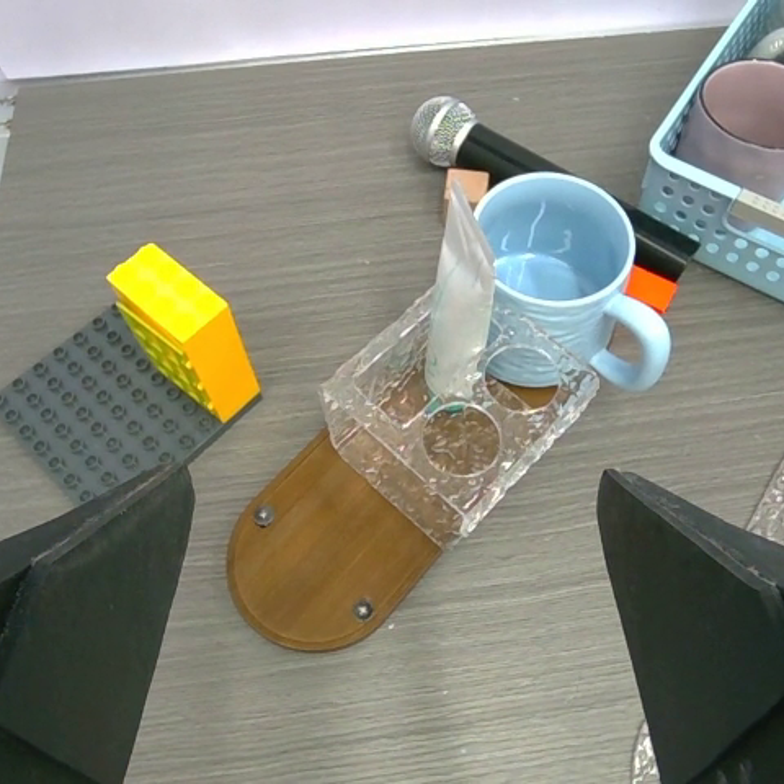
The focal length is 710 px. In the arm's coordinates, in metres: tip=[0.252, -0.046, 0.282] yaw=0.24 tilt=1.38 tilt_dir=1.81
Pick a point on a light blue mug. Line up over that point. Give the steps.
Light blue mug: pixel (556, 227)
Spot straight below the gripper: (402, 669)
Gap right in the image: about 0.096 m
Gap up in the image: about 0.243 m
Image right, in the arm's axes = (cos(yaw), sin(yaw)) = (cos(0.24), sin(0.24)) = (0.971, 0.238)
Image up, in the arm's axes = (-sin(yaw), cos(yaw)) = (-0.238, 0.971)
Move = gap right * image right + gap up * image up = 0.096 * (0.971, 0.238) + 0.243 * (-0.238, 0.971) = (0.035, 0.259) m
New position = tip + move = (0.252, -0.046) + (0.035, 0.259) = (0.287, 0.213) m
Length of the move = sqrt(0.035^2 + 0.259^2) = 0.261 m
Lined up before moving (within 0.02 m)? 0.261 >= 0.02, so no
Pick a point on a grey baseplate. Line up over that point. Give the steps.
Grey baseplate: pixel (95, 409)
Spot straight below the gripper: (402, 669)
Gap right in the image: about -0.197 m
Gap up in the image: about 0.155 m
Image right, in the arm's axes = (cos(yaw), sin(yaw)) = (cos(0.24), sin(0.24)) = (0.971, 0.238)
Image up, in the arm's axes = (-sin(yaw), cos(yaw)) = (-0.238, 0.971)
Move = gap right * image right + gap up * image up = -0.197 * (0.971, 0.238) + 0.155 * (-0.238, 0.971) = (-0.228, 0.104) m
New position = tip + move = (0.252, -0.046) + (-0.228, 0.104) = (0.024, 0.058) m
Length of the move = sqrt((-0.228)^2 + 0.104^2) = 0.251 m
Lined up before moving (within 0.02 m)? 0.251 >= 0.02, so no
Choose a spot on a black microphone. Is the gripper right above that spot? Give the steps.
Black microphone: pixel (454, 142)
Spot straight below the gripper: (402, 669)
Gap right in the image: about 0.040 m
Gap up in the image: about 0.358 m
Image right, in the arm's axes = (cos(yaw), sin(yaw)) = (cos(0.24), sin(0.24)) = (0.971, 0.238)
Image up, in the arm's axes = (-sin(yaw), cos(yaw)) = (-0.238, 0.971)
Move = gap right * image right + gap up * image up = 0.040 * (0.971, 0.238) + 0.358 * (-0.238, 0.971) = (-0.046, 0.357) m
New position = tip + move = (0.252, -0.046) + (-0.046, 0.357) = (0.206, 0.311) m
Length of the move = sqrt((-0.046)^2 + 0.357^2) = 0.360 m
Lined up (within 0.02 m)? 0.360 >= 0.02, so no
